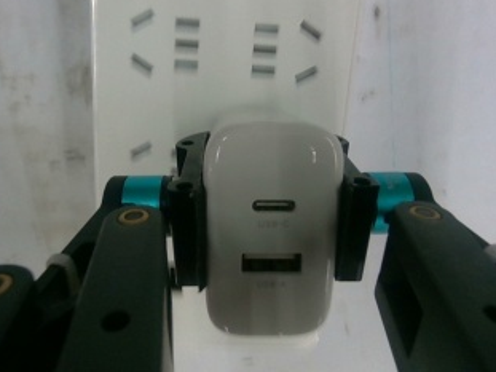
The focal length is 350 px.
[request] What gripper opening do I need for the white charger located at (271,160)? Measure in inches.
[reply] It's about 0.9in across.
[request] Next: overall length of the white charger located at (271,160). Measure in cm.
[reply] 4.1cm, roughly.
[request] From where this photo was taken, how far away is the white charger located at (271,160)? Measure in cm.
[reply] 6.3cm from the camera.
